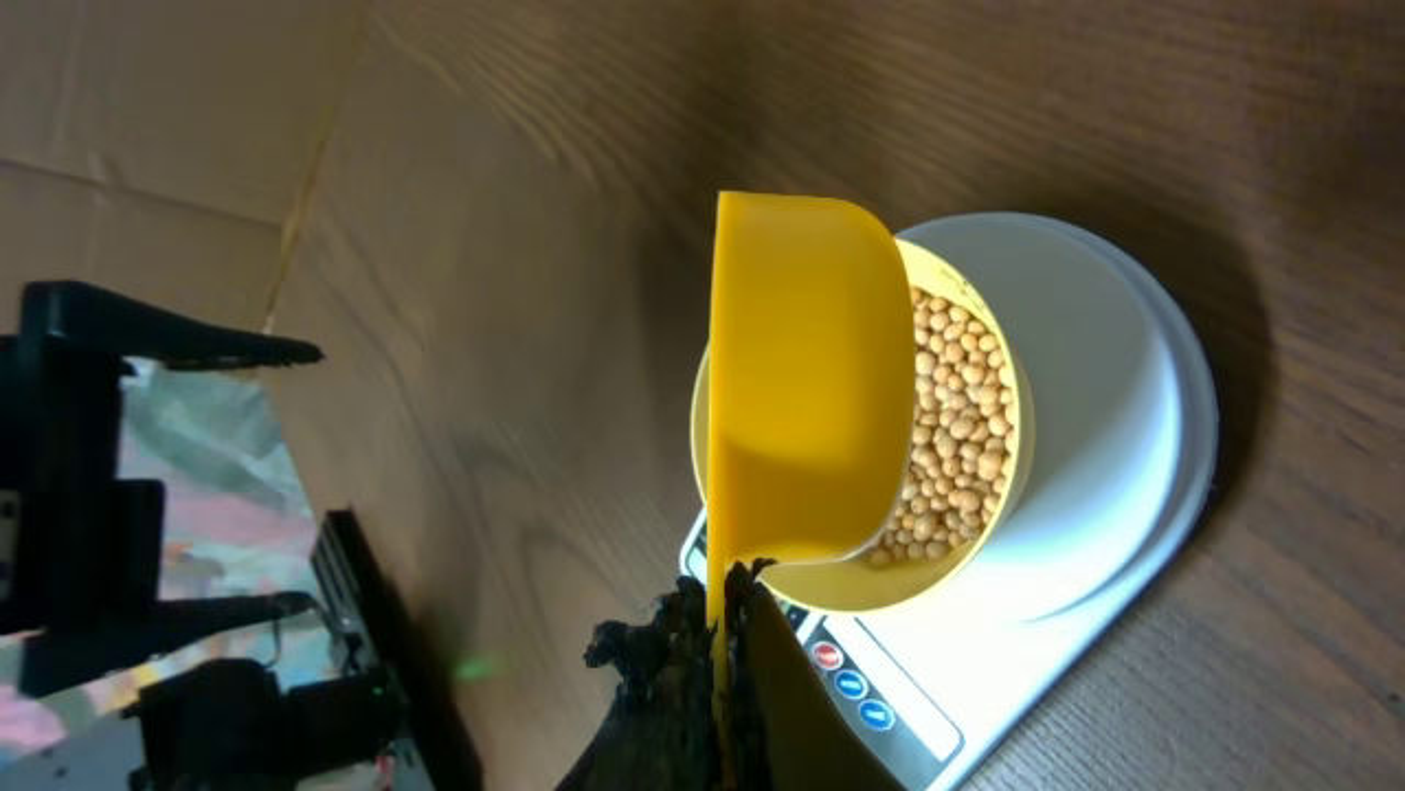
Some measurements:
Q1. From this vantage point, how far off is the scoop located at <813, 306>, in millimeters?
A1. 104 millimeters.

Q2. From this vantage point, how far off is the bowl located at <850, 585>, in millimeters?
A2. 231 millimeters.

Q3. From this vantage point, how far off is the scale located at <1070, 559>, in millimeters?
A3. 215 millimeters.

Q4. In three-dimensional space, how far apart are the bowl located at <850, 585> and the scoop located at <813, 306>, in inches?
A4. 6.0 inches.

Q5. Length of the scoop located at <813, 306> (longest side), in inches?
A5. 2.3 inches.

